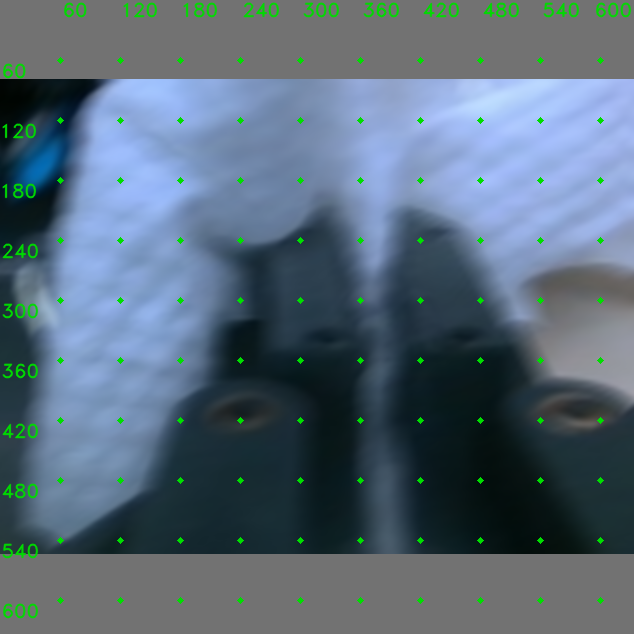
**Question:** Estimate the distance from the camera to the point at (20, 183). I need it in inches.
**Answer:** Approx. 3.7 inches

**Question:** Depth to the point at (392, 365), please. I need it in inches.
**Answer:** Approx. 3.3 inches

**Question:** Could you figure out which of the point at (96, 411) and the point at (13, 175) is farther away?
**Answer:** The point at (13, 175)

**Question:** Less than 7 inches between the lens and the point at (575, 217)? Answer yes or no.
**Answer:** Yes

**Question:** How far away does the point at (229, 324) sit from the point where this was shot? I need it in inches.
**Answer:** Approx. 3.1 inches

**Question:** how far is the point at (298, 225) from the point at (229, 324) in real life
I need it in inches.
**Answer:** Approx. 0.5 inches

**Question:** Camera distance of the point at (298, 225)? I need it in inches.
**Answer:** Approx. 3.3 inches

